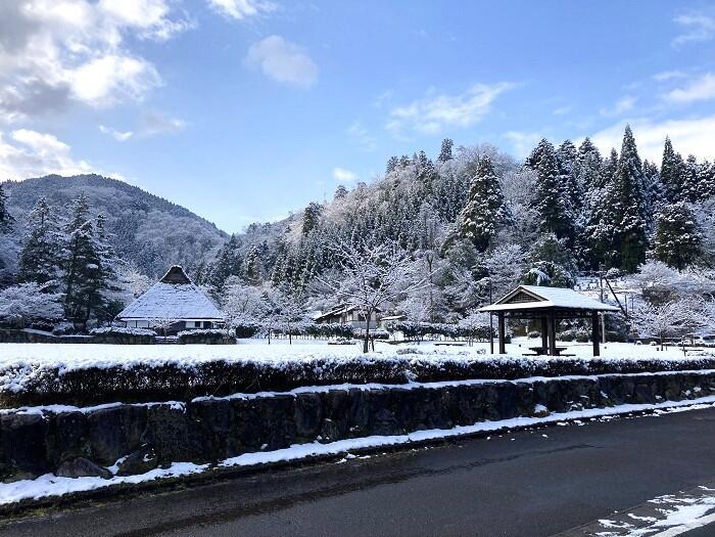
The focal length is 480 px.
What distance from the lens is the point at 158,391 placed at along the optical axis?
6.13 metres

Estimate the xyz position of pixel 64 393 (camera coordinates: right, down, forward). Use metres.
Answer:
(-3.38, 1.44, 5.56)

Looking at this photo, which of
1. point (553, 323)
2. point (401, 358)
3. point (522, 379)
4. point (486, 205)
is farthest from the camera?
point (486, 205)

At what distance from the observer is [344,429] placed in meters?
7.43

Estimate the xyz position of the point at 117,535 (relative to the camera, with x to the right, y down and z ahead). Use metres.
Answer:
(-2.08, 2.31, 4.17)

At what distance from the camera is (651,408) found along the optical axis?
39.7 ft

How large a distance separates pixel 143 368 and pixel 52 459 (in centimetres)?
130

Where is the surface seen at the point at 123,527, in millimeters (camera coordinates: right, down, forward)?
(-2120, 2337, 4348)

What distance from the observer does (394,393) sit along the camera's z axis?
26.4 ft

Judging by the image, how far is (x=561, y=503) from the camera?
4977 mm

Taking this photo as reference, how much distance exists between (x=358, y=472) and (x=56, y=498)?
3356 mm

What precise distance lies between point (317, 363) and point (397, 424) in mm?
1781

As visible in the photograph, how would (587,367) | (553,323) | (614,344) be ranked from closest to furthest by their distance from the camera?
(587,367) < (553,323) < (614,344)

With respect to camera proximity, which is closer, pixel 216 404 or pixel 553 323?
pixel 216 404

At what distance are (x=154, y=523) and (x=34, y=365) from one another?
92.5 inches

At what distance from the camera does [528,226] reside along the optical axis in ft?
189

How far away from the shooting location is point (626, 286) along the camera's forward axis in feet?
148

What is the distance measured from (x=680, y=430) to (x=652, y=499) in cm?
550

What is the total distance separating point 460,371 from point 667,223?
4527 centimetres

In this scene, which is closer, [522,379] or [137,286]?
[522,379]

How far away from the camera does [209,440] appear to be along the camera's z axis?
6145 mm

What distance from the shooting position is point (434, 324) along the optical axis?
4078cm

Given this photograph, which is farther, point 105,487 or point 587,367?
point 587,367
